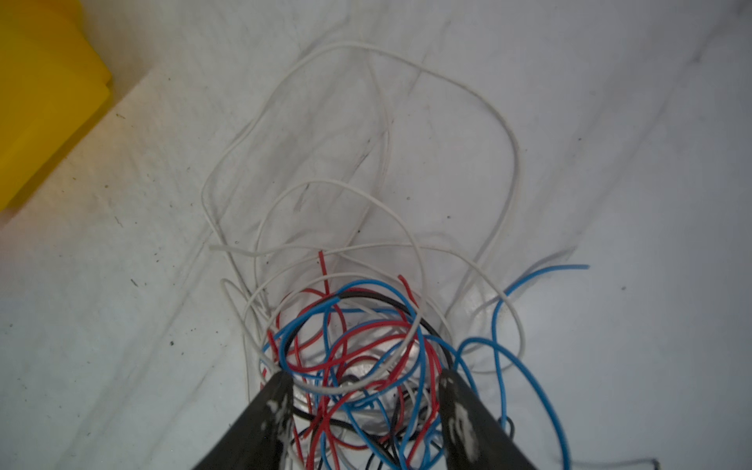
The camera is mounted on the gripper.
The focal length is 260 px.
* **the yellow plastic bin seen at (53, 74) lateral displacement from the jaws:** left: 114mm
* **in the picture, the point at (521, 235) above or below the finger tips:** above
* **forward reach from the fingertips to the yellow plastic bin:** 46mm
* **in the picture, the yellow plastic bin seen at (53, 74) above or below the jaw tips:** above
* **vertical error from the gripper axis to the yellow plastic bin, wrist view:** up: 94mm
